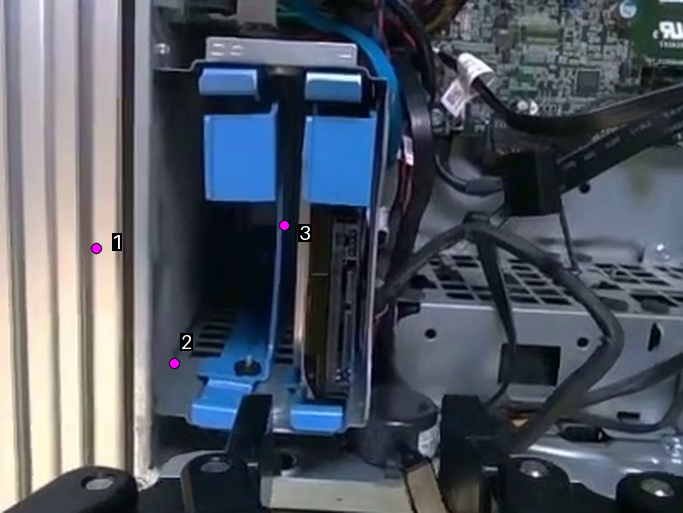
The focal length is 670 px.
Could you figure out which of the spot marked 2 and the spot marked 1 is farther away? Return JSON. {"result": "spot marked 1"}
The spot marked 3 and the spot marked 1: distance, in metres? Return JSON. {"result_m": 0.171}
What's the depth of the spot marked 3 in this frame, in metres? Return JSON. {"result_m": 0.234}
